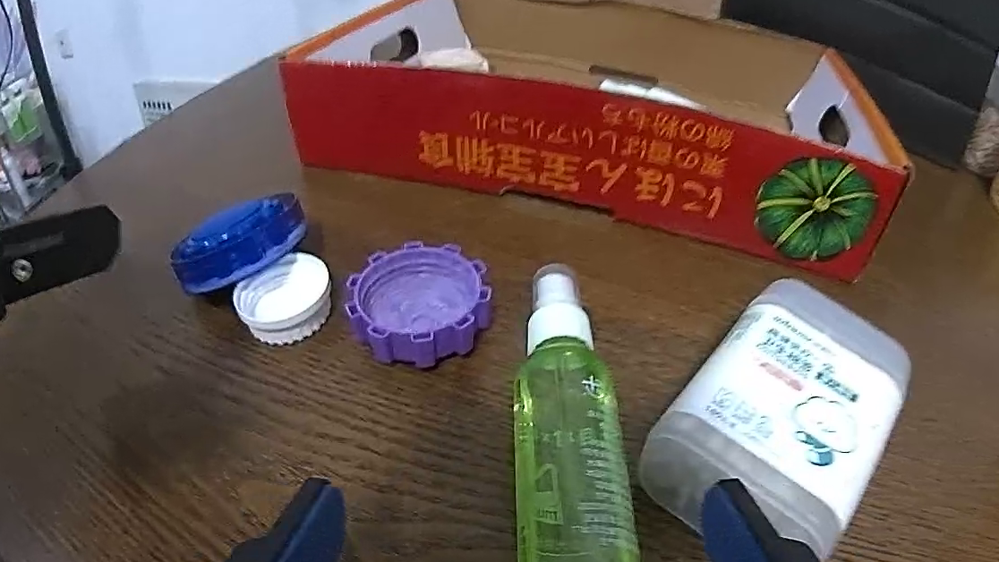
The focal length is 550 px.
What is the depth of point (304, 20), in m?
0.687
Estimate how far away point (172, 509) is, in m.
0.152
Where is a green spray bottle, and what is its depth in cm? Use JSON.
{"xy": [578, 557], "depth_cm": 12.5}
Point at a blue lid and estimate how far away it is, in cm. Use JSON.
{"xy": [251, 234], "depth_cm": 20.6}
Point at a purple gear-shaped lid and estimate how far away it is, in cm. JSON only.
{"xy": [420, 303], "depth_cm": 20.4}
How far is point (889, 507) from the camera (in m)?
0.161
